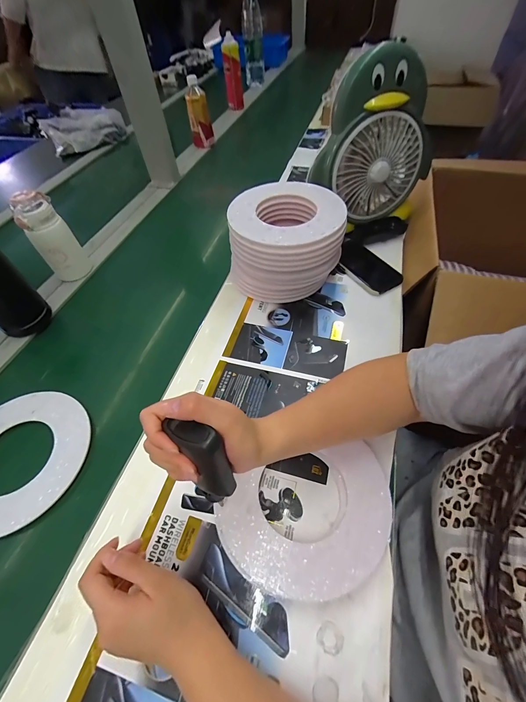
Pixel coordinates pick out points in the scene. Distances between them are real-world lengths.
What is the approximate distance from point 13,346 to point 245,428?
1.708 ft

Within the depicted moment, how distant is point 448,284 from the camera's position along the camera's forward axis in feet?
1.610

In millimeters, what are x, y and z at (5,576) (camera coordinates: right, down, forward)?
(-280, 245, 320)

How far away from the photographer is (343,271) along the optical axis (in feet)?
1.935

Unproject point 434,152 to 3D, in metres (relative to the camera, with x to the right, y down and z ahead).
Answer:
(1.152, -1.335, 1.979)

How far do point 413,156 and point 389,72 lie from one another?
15.1 centimetres

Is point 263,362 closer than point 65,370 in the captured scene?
Yes

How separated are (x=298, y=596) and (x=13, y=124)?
2.286 metres

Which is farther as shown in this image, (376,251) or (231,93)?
(231,93)

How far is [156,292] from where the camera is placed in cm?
70.8

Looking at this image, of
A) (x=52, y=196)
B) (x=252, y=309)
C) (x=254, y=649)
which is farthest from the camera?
(x=52, y=196)

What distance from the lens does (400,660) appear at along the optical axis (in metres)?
0.350

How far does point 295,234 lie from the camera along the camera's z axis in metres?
0.451

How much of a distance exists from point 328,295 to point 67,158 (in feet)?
3.753

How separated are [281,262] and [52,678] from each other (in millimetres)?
529

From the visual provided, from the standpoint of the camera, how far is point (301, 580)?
11.65 inches

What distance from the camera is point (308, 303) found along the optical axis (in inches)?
21.77

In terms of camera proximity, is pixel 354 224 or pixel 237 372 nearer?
pixel 237 372

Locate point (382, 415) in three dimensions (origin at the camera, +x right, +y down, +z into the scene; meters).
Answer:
(0.142, 0.076, 0.350)

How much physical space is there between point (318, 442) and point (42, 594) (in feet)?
1.127

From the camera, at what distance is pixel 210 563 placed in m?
0.325

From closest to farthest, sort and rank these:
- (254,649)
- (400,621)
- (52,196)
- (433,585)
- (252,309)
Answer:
(254,649)
(433,585)
(400,621)
(252,309)
(52,196)

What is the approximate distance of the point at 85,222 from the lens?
1250 mm
